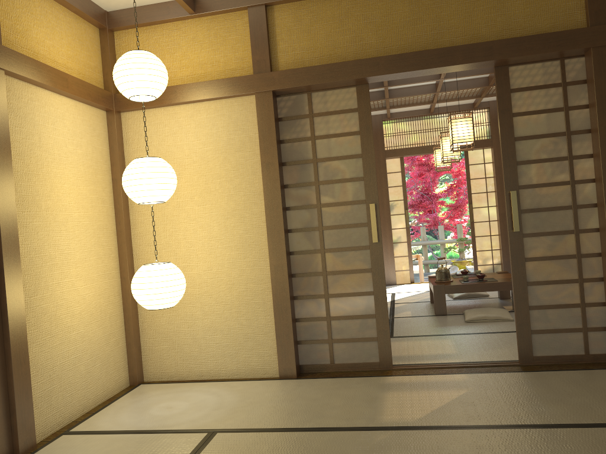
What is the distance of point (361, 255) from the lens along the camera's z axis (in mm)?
4125

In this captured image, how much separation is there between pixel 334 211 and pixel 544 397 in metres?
1.94

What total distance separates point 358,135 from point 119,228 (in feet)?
6.74

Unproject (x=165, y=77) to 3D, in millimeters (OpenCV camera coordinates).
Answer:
(-928, -1011, 3538)

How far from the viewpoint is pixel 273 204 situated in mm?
4060

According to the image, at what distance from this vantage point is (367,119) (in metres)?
4.09

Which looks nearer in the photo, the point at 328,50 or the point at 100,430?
the point at 100,430

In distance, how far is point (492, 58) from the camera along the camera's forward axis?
373cm

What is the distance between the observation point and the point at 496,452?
98.8 inches

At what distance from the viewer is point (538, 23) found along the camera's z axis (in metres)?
3.74

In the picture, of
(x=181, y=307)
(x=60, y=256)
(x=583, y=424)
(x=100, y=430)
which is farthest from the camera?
(x=181, y=307)

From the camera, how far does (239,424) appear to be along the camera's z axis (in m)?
3.15

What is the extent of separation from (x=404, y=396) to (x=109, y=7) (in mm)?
3691

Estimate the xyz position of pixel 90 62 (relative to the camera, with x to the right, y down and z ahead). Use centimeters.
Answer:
(-165, -128, 409)

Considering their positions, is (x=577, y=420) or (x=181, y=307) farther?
(x=181, y=307)

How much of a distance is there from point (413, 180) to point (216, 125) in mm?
8501

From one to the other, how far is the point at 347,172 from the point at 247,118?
89 centimetres

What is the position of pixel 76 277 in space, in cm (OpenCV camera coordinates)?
(-159, 35, 368)

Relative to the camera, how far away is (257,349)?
4154 millimetres

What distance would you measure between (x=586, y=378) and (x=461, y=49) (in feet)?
7.89

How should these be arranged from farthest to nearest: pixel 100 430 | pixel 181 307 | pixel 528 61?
1. pixel 181 307
2. pixel 528 61
3. pixel 100 430

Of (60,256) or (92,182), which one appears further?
(92,182)

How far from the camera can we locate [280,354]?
13.3ft
